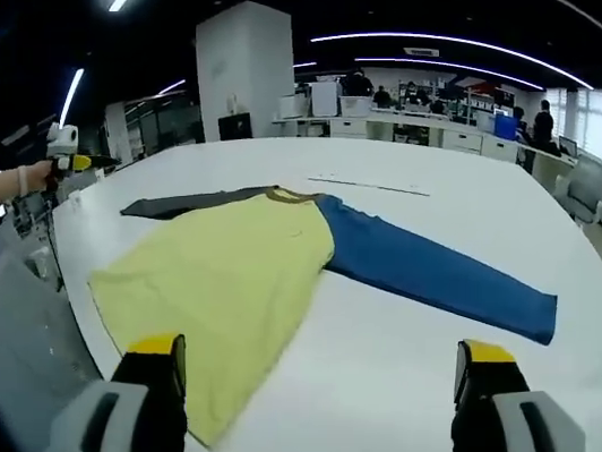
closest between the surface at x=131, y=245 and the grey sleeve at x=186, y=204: The surface at x=131, y=245.
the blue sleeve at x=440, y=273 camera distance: 255mm.
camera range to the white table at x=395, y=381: 151mm.
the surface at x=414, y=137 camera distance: 4105mm.
